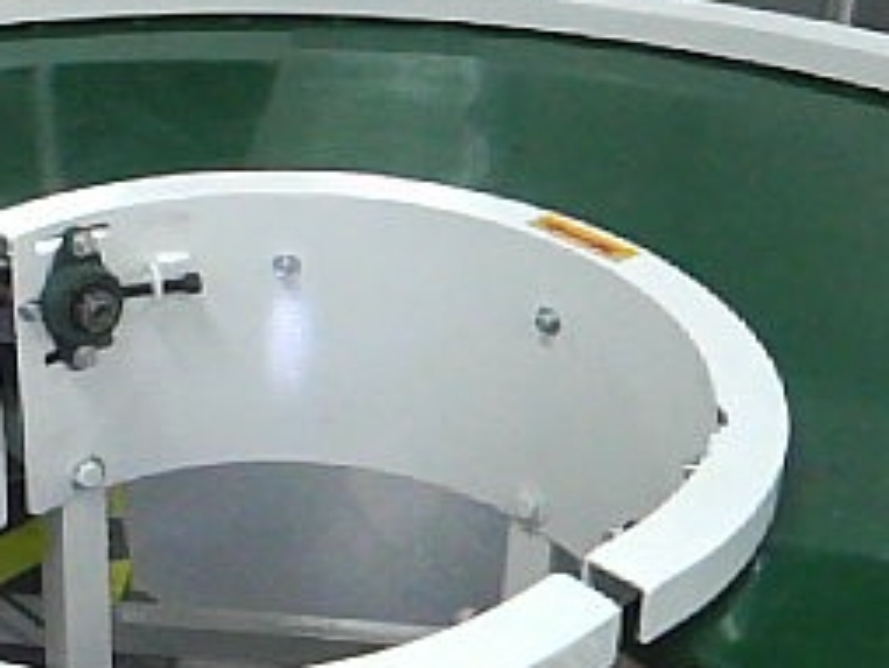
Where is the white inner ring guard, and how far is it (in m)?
(558, 375), 1.189 m
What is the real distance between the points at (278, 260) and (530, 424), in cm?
21.8
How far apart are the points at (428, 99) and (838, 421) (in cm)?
60.2
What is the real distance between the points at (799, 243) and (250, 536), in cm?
116.3
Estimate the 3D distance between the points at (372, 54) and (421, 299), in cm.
47.4
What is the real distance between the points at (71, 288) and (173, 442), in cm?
17.6
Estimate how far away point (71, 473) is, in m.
1.279
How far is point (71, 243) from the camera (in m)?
1.203
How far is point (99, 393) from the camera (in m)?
1.267
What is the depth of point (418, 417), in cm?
128.8
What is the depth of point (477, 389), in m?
1.246
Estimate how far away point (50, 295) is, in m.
1.201
